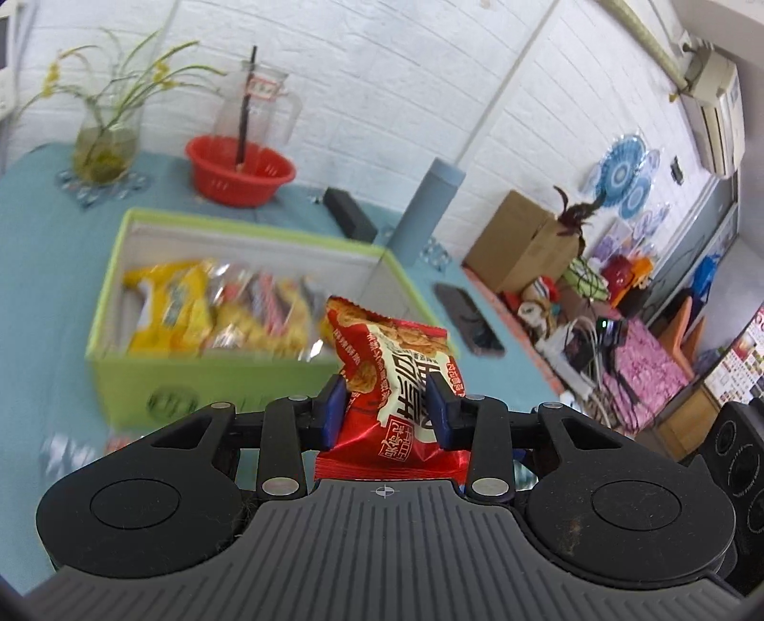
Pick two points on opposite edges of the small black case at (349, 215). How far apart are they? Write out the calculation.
Physical size: about 5.3 cm
Opposite edges: (337, 225), (360, 207)
Size in the image = sqrt((360 - 337)^2 + (225 - 207)^2) = 29 px
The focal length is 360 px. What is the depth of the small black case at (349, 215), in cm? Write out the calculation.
Distance from the camera = focal length * physical size / size in the image = 360 * 5.3 / 29 = 65.8 cm
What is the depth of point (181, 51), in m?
0.399
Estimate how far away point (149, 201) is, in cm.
40.2
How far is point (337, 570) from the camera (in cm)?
4.1
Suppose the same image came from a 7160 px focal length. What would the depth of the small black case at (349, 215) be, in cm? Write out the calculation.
Distance from the camera = focal length * physical size / size in the image = 7160 * 5.3 / 29 = 1308.6 cm
